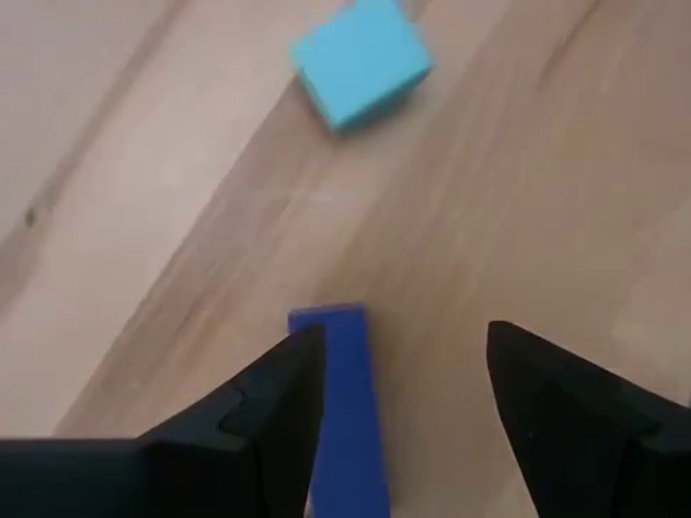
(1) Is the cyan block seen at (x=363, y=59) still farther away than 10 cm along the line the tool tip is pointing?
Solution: no
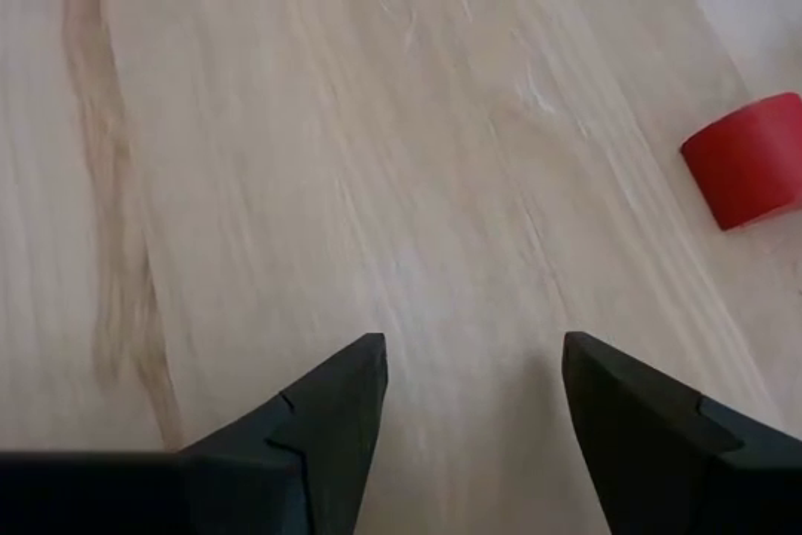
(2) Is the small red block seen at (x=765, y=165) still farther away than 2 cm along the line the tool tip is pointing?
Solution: yes
